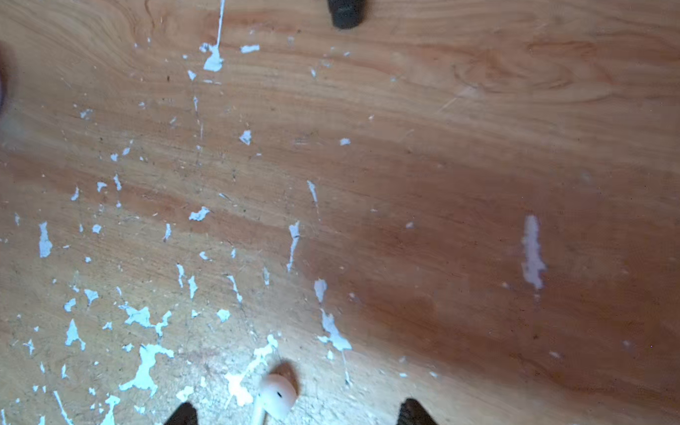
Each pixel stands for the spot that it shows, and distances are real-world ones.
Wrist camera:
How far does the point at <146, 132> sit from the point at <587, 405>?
0.236m

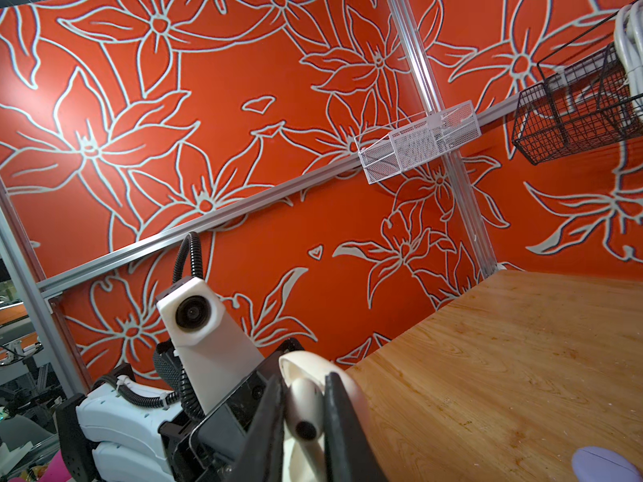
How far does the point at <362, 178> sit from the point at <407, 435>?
0.535m

